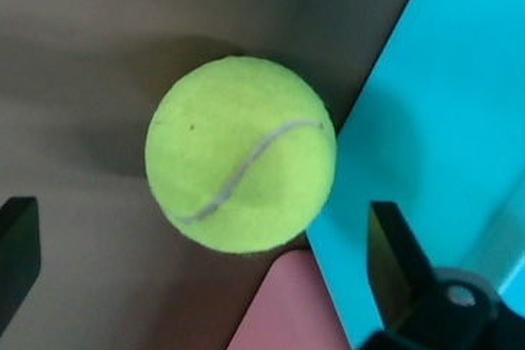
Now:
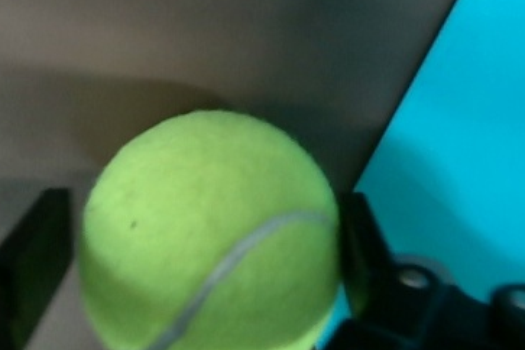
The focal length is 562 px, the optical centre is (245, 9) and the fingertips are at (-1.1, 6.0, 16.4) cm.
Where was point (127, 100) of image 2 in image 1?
[175, 52]
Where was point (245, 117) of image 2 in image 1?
[265, 60]
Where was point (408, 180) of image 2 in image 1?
[385, 120]
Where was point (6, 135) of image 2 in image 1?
[86, 79]
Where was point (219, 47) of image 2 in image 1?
[242, 12]
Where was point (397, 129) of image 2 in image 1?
[375, 80]
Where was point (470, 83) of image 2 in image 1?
[432, 46]
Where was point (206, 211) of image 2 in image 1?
[243, 116]
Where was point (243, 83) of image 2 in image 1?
[260, 40]
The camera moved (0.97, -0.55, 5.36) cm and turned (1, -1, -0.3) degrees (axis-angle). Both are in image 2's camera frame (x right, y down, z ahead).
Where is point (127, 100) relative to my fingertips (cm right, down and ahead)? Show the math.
Same point in image 1: (175, 52)
Lens distortion: small
Without the rotation = (175, 52) rotated by (-1, 1, 0.3) degrees = (185, 61)
Disparity in x = 185 - 127 = 58 px
Pixels from centre = 185 - 245 = -60 px
Depth = (focal length × move right - pixels from centre × move ahead) / disparity = (562 × 0.97 - (-60) × 5.36) / 58 = (545.14 - (-321.6)) / 58 = 866.74 / 58 = 14.9 cm
Right of the camera = (x - centre x) × depth / focal length = (127 - 245) × 14.9 / 562 = -3.1 cm
Down from the camera = (y - centre y) × depth / focal length = (100 - 9) × 14.9 / 562 = 2.4 cm
Offset = (right, down, depth) - fingertips = (-3.1, 2.4, 14.9) - (-1.1, 6.0, 16.4) = (-2.0, -3.6, -1.5) cm
Between the fingers? no
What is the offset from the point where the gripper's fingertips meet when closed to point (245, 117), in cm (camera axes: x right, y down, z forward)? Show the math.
Same point in image 1: (265, 60)
Lens distortion: small
Without the rotation = (265, 60) rotated by (-1, 1, 0.3) degrees = (275, 70)
Disparity in y = 70 - 117 = -47 px
Pixels from centre = 70 - 9 = 61 px
Depth = (focal length × move down - pixels from centre × move ahead) / disparity = (562 × (-0.55) - 61 × 5.36) / (-47) = (-309.1 - 326.96) / (-47) = -636.06 / (-47) = 13.5 cm
Right of the camera = (x - centre x) × depth / focal length = (245 - 245) × 13.5 / 562 = 0.0 cm
Down from the camera = (y - centre y) × depth / focal length = (117 - 9) × 13.5 / 562 = 2.6 cm
Offset = (right, down, depth) - fingertips = (0.0, 2.6, 13.5) - (-1.1, 6.0, 16.4) = (1.1, -3.4, -2.9) cm
Between the fingers? no
